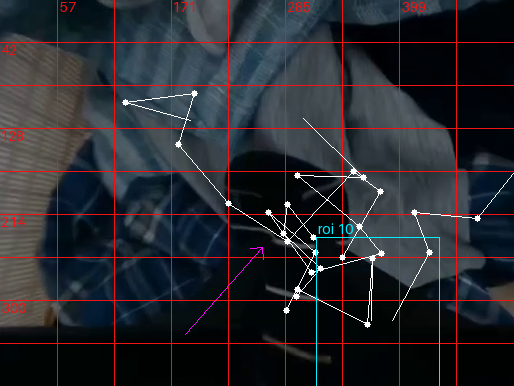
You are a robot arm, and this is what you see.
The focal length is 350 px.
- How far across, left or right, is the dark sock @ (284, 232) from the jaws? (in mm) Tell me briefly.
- 2 millimeters left to line up with the dark sock @ (284, 232).
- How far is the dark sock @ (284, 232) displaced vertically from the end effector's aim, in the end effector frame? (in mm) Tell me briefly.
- Estimate: 4 millimeters up.
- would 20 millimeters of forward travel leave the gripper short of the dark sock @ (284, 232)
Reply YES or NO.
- NO
